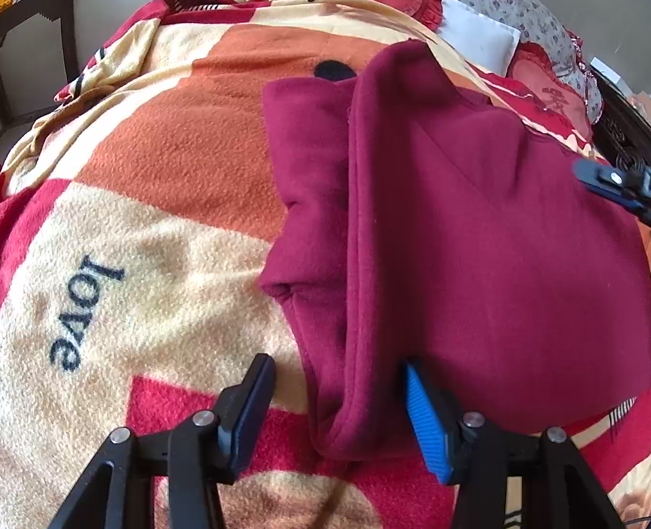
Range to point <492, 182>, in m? 0.162 metres
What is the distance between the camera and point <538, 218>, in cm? 15.7 centimetres
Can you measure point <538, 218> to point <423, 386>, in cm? 14.9 centimetres
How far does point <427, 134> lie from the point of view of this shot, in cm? 16.6 centimetres
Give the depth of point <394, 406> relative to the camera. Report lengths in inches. 4.0 inches
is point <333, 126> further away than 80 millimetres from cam Yes
